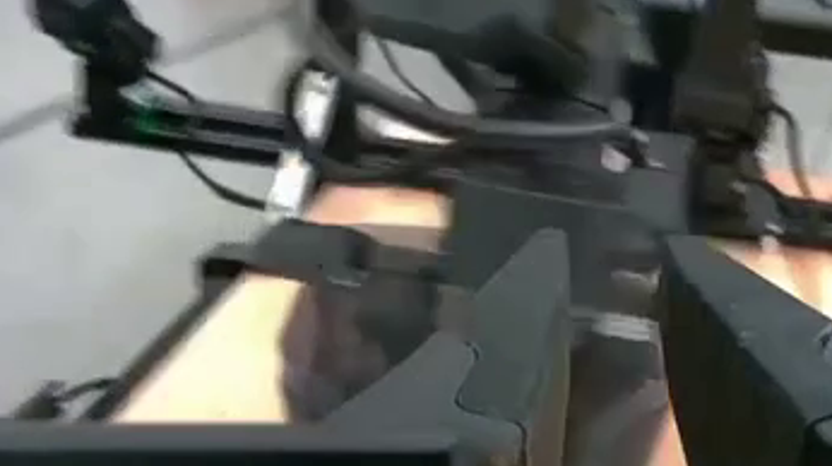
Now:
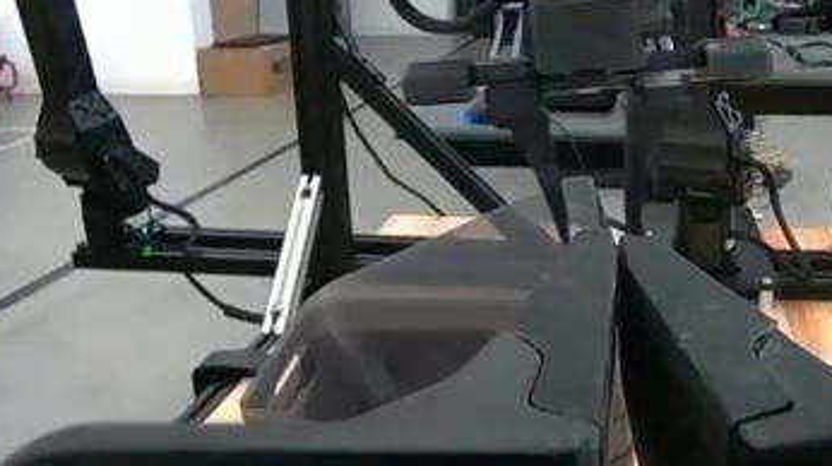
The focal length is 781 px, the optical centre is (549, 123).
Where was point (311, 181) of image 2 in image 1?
[325, 80]
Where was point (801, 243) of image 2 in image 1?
[812, 193]
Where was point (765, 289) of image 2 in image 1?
[768, 234]
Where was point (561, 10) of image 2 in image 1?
moved
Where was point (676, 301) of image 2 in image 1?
on the gripper
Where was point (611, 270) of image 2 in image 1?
on the gripper
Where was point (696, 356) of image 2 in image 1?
on the gripper
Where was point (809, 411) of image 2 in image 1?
on the gripper
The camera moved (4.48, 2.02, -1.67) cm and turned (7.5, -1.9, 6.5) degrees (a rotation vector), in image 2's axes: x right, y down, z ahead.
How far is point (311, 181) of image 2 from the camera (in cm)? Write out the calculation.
In image 1: (325, 80)
Lens distortion: small
Without the rotation = (325, 80) rotated by (-7.5, 1.9, -6.5) degrees = (354, 206)
Parallax in x = 354 - 311 = 43 px
Pixels from centre = 354 - 549 = -195 px
Depth = (focal length * move right - pixels from centre * move ahead) / parallax = (781 * 4.48 - (-195) * (-1.67)) / 43 = (3498.88 - 325.65) / 43 = 3173.23 / 43 = 73.8 cm
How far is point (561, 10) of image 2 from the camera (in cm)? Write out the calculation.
In image 1: it moved, so can't triangulate
Depth ~ 36.4 cm
